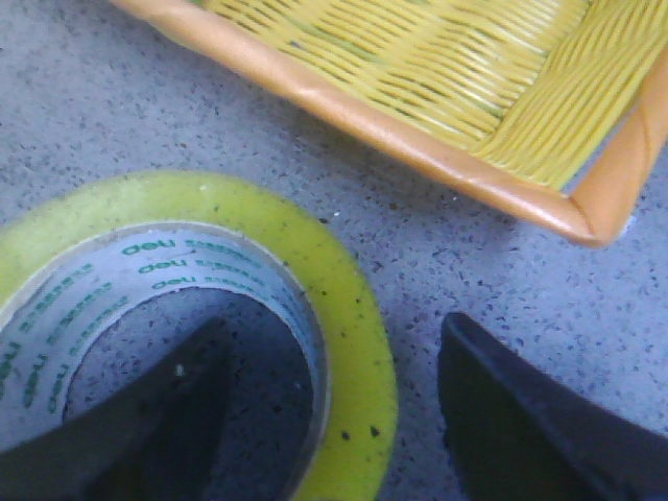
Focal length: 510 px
Input: Relative to the gripper, how far over to the left or right is the yellow basket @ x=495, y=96? Give it in cm. Roughly is fine.
Output: Centering the tool tip on the yellow basket calls for a sideways translation of 7 centimetres to the right.
Input: Which way, up or down in the wrist camera picture, should the jaws move so they point straight at the yellow tape?
Output: Seen from the hand camera, aiming at the yellow tape calls for a shift down.
Input: Along the line the hand is pointing, how far ahead of the fingertips does the yellow basket lie? Give it in cm. Roughly is fine.
Output: In the pointing direction, the distance still to close between the jaws and the yellow basket is 11 centimetres.
Input: In its own camera frame, must the tool tip rise or drop to point straight at the yellow basket?
Output: In the camera picture, the vertical way to aim at the yellow basket is up.
